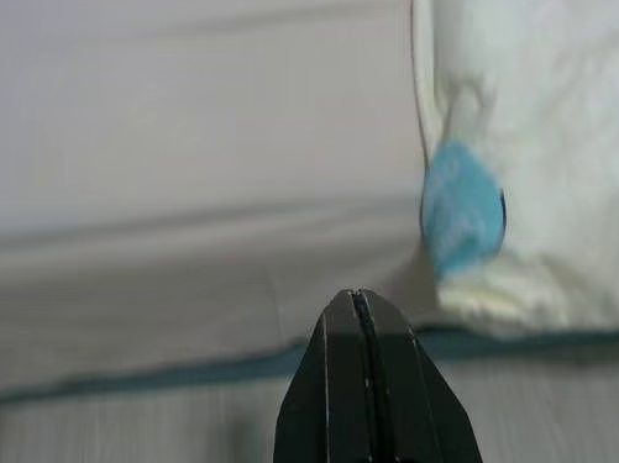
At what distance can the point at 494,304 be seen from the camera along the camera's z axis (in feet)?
1.119

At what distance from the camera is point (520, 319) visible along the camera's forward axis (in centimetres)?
35.1

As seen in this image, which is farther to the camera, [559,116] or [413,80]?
[413,80]

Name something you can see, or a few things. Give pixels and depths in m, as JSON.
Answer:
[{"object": "blanket", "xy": [562, 135], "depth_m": 0.368}]

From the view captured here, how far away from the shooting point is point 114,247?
0.394m

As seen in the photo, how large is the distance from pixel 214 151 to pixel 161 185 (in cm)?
5.3

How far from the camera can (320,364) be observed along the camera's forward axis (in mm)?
79

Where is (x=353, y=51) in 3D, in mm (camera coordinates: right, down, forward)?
(43, -170, 475)

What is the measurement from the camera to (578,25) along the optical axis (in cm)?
41.7

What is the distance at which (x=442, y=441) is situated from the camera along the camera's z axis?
0.069 meters

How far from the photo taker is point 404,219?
39.7 cm

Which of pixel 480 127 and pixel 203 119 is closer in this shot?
pixel 480 127

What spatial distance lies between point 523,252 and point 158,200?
27.9 cm

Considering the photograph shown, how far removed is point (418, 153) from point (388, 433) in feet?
1.205

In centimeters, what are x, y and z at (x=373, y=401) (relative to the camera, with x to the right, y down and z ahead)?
(0.9, 2.5, 7.2)

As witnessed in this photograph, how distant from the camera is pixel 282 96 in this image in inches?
17.88

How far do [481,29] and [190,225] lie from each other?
0.286 metres
